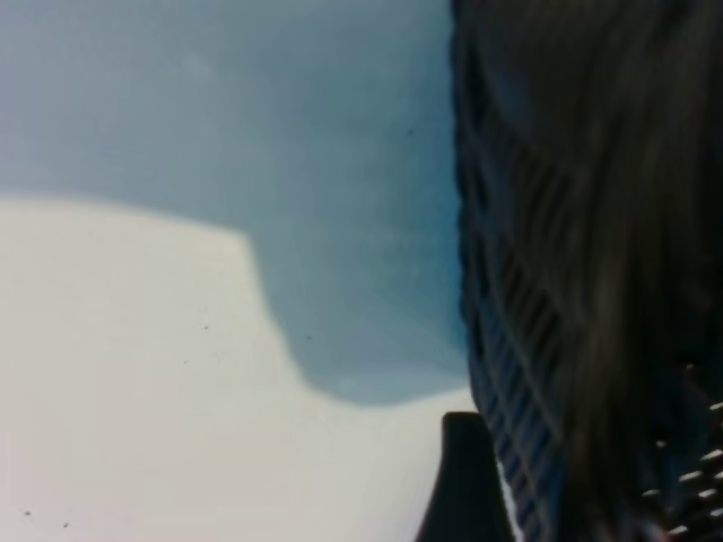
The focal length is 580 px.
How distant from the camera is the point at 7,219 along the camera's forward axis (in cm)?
11.2

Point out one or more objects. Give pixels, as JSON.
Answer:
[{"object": "dark weave", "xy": [562, 279]}]

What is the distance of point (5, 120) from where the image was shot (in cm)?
10.4

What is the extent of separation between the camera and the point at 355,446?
0.17 metres
